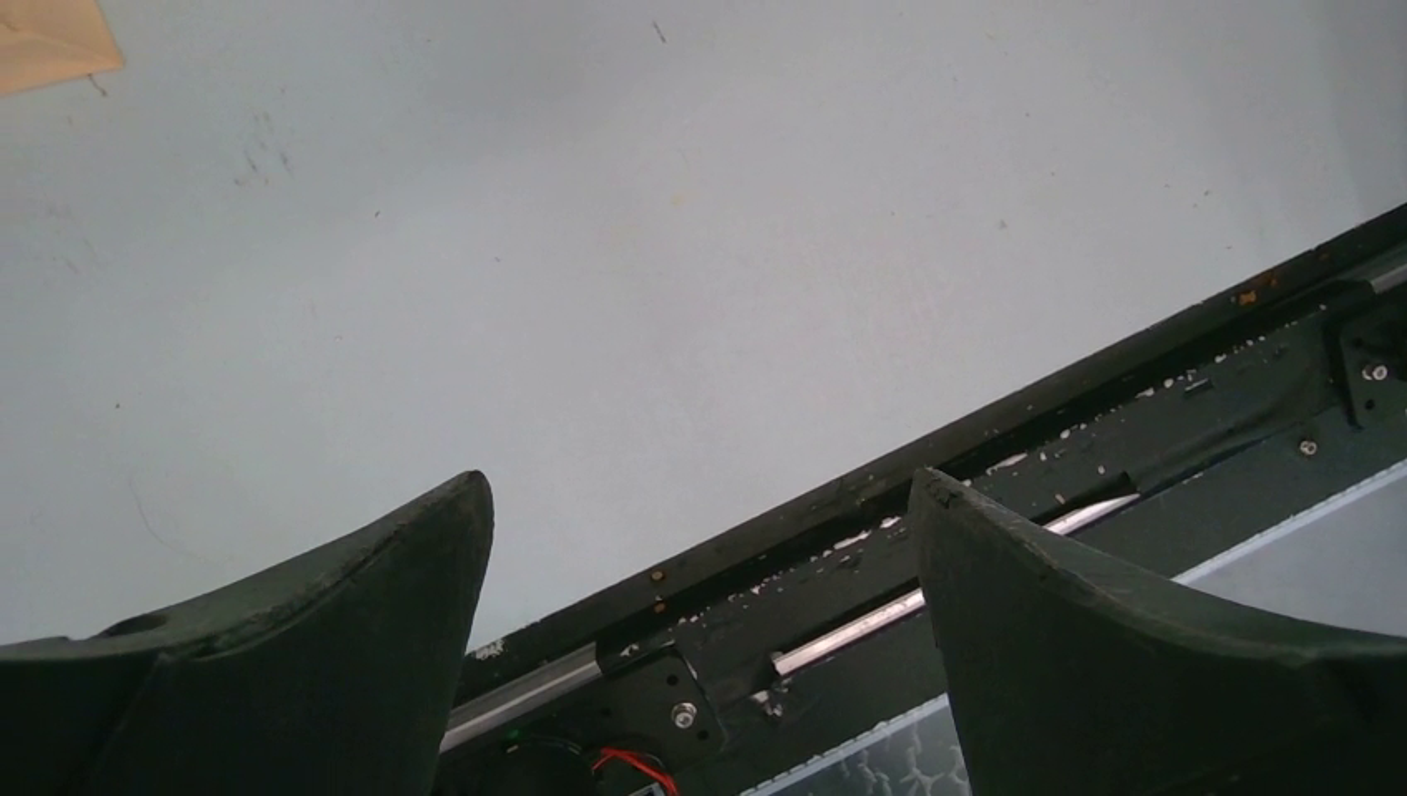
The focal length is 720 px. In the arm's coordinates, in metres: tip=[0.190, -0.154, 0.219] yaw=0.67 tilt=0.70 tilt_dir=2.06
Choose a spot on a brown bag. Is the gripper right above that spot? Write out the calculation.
Brown bag: at (55, 37)
Where the gripper would land: (642, 354)
Gap right in the picture ≈ -0.237 m
Gap up in the picture ≈ 0.138 m
Picture right, in the arm's axes = (cos(yaw), sin(yaw)) = (cos(0.67), sin(0.67)) = (0.784, 0.621)
Picture up, in the arm's axes = (-sin(yaw), cos(yaw)) = (-0.621, 0.784)
Move = gap right × picture right + gap up × picture up = -0.237 × (0.784, 0.621) + 0.138 × (-0.621, 0.784) = (-0.272, -0.039) m
Goal = tip + move = (0.190, -0.154) + (-0.272, -0.039) = (-0.082, -0.193) m
Distance to move = √((-0.272)² + (-0.039)²) = 0.275 m
Lined up (within 0.02 m)? 0.275 ≥ 0.02, so no
